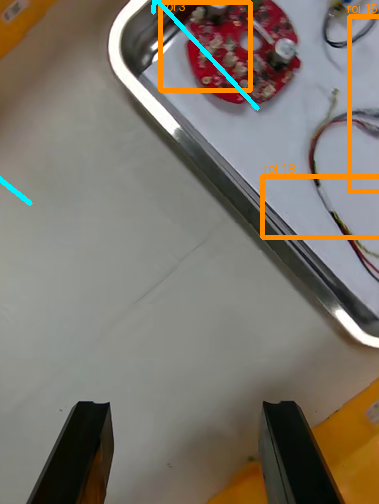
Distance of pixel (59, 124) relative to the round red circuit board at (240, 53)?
about 16.1 cm
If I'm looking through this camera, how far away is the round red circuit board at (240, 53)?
about 26.7 cm
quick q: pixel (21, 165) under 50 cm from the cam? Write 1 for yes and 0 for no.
1
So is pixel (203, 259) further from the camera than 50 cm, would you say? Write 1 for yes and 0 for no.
0
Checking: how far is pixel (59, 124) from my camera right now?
about 28.3 cm
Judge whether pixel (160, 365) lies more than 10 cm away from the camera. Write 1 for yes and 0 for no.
1
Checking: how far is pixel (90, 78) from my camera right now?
about 27.7 cm
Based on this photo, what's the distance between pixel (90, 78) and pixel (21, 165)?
about 9.6 cm
